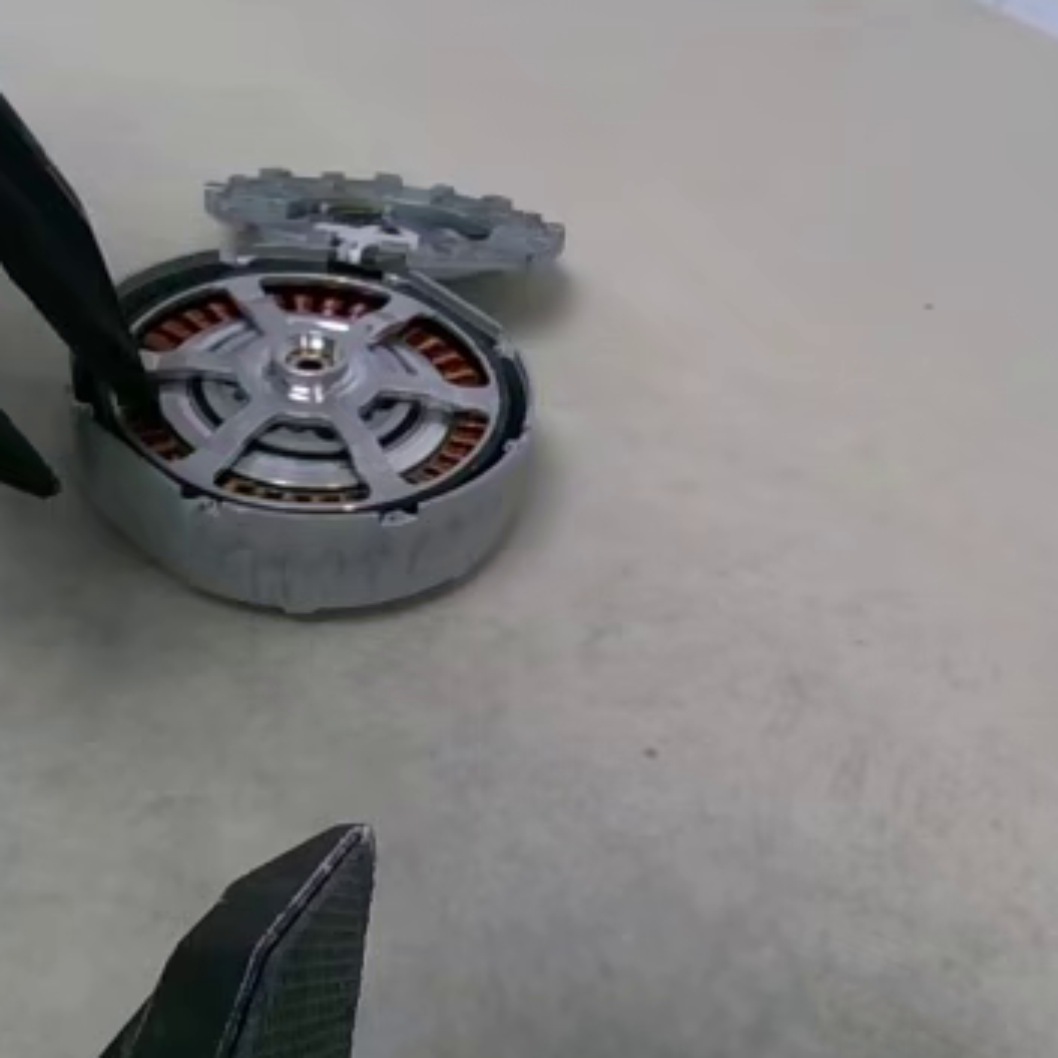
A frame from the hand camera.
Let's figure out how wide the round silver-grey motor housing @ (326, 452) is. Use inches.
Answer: roughly 3.3 in
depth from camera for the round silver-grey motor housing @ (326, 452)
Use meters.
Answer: roughly 0.226 m
